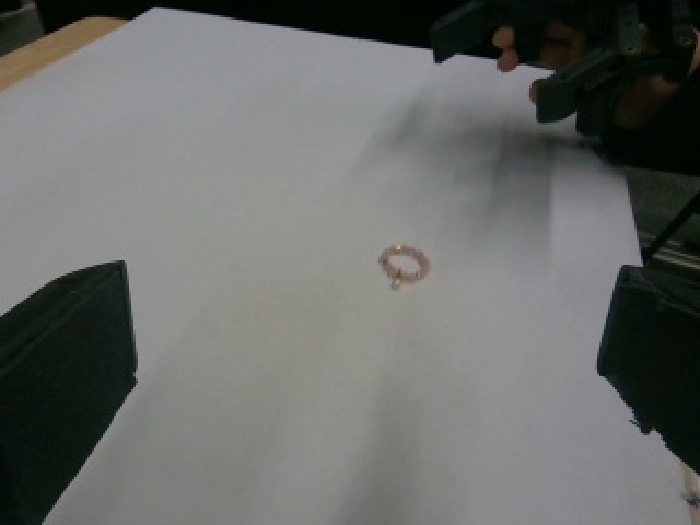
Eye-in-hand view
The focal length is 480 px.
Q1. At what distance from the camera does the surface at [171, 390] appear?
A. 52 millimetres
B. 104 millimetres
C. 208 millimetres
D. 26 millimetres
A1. C

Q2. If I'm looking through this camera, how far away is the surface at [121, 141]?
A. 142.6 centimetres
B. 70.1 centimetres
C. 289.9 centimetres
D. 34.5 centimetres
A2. D

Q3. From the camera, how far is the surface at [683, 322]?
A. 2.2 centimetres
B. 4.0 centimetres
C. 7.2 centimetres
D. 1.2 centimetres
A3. C

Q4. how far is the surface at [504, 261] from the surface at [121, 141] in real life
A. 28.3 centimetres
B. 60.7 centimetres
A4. A

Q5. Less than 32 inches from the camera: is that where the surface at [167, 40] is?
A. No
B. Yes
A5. B

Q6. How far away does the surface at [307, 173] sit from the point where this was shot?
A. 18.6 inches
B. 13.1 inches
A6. B

